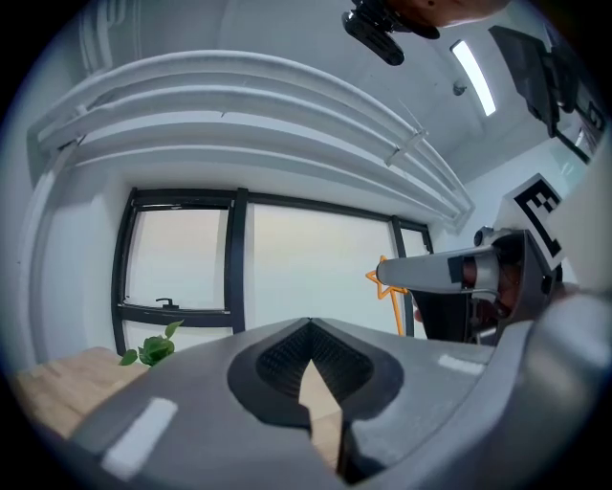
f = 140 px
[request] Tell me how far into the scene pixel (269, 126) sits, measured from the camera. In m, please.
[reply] The depth is 0.752 m.
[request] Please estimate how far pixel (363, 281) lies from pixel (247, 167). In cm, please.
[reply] About 129.7 cm.
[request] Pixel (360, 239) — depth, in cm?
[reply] Estimated at 136.6 cm.
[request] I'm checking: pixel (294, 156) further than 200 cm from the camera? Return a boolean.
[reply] False
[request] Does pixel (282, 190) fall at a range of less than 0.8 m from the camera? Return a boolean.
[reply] False
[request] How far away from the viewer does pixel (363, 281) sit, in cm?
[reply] Approximately 125.7 cm.
